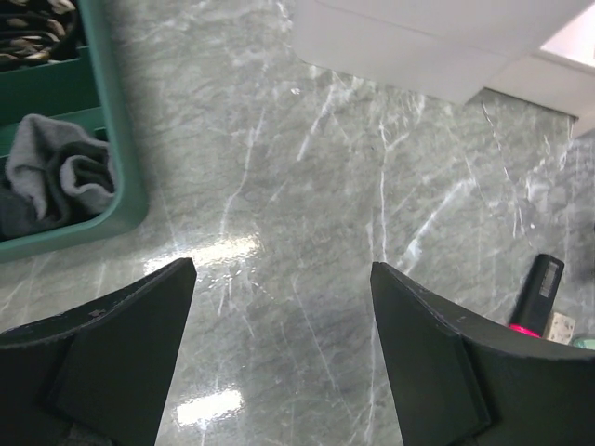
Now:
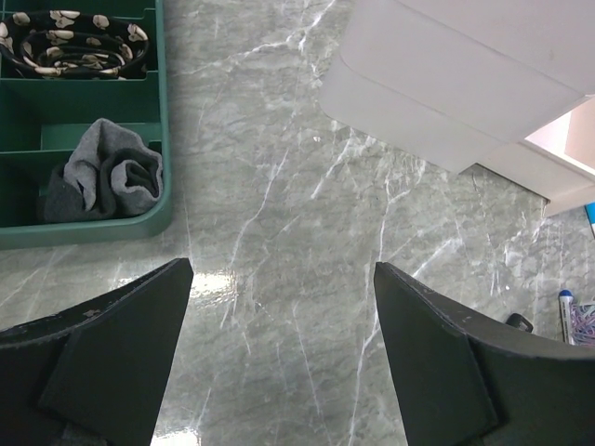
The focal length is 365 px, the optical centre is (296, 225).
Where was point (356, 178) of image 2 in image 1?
[346, 129]
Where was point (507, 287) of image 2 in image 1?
[532, 225]
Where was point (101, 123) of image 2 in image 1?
[31, 119]
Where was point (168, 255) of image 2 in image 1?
[151, 246]
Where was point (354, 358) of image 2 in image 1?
[366, 326]
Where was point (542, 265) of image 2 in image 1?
[572, 194]
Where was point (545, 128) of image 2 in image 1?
[565, 32]
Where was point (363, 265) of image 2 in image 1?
[364, 225]
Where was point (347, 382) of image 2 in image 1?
[361, 352]
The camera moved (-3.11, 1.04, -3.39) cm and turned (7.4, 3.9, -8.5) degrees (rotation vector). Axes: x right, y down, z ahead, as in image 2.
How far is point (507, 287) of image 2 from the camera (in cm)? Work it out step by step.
In image 1: (532, 225)
Lens distortion: small
With the camera's turn undone = (532, 225) rotated by (-7.4, -3.9, 8.5) degrees = (495, 304)
Shift in y = 304 - 287 = 17 px
Pixels from centre = 304 - 225 = 79 px
Depth = (focal length × move down - pixels from centre × move ahead) / shift = (365 × 1.04 - 79 × (-3.39)) / 17 = (379.6 - (-267.81)) / 17 = 647.41 / 17 = 38.1 cm
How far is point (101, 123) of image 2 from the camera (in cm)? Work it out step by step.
In image 1: (31, 119)
Lens distortion: small
With the camera's turn undone = (31, 119) rotated by (-7.4, -3.9, 8.5) degrees = (18, 124)
Shift in x = 18 - 101 = -83 px
Pixels from centre = 18 - 296 = -278 px
Depth = (focal length × move right - pixels from centre × move ahead) / shift = (365 × (-3.11) - (-278) × (-3.39)) / (-83) = (-1135.15 - 942.42) / (-83) = -2077.57 / (-83) = 25.0 cm
